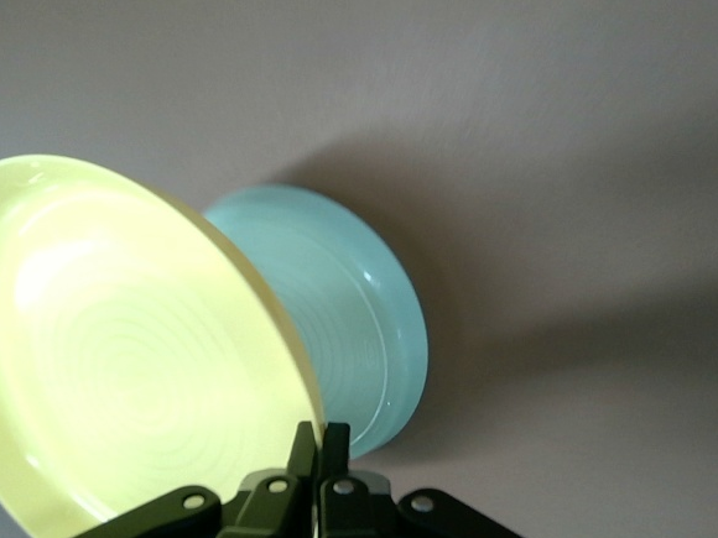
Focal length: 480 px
Operator: At what distance from the camera does point (246, 306) appear, in inches? Digits only.
Robot: 6.3
Operator: For this image, is the camera closer to point (385, 178) or not, when compared with point (6, 220)?
Robot: no
Operator: Tell me how far into the scene point (222, 30) sits, measured from the camera. (Unit: inches) Digits only.
Robot: 10.2
Operator: Looking at this photo, what's the depth of point (173, 64), in inches? Digits only.
Robot: 10.9
Operator: Judge whether point (421, 439) lies more than 20 in away from the camera.
Robot: no
